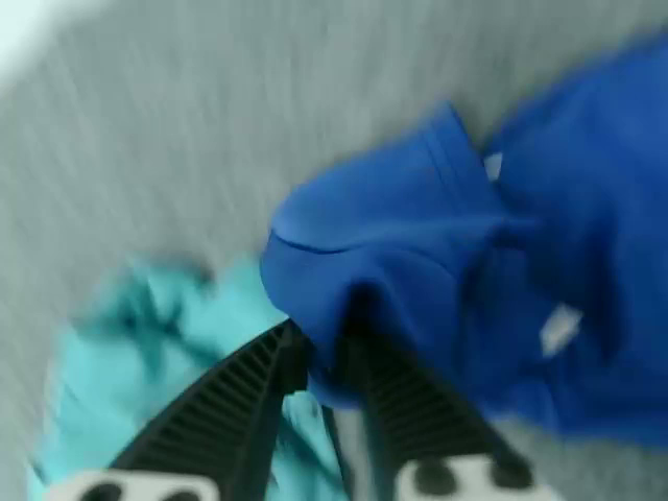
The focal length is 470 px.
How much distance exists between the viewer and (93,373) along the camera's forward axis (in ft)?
0.687

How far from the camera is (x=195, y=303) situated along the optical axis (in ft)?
0.777

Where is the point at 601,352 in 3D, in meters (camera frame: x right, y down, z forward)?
(0.099, 0.037, 0.175)

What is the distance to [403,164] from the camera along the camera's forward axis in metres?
0.209

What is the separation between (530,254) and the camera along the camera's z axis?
19.0 cm

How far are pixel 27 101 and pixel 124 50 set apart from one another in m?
0.083

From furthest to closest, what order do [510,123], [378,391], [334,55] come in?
[334,55] > [510,123] > [378,391]

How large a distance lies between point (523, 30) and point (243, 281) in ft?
0.589

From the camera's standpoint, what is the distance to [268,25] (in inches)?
10.72

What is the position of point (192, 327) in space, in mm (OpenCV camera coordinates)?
(-69, 37, 232)

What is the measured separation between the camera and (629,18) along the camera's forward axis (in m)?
0.211

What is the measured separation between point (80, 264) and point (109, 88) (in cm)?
11.4

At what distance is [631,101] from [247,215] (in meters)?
0.182

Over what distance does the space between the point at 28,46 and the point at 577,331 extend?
0.388m

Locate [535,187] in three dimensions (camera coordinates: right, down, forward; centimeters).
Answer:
(8.3, -2.7, 19.3)

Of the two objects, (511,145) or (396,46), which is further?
(396,46)

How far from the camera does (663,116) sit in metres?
0.183

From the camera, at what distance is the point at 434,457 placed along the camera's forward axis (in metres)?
0.080

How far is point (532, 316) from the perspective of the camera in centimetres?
18.3

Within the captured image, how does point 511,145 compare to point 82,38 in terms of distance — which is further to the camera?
point 82,38

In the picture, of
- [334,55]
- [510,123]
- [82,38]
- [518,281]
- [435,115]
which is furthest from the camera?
[82,38]

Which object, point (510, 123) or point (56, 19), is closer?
point (510, 123)

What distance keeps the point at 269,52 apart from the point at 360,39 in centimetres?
5.3
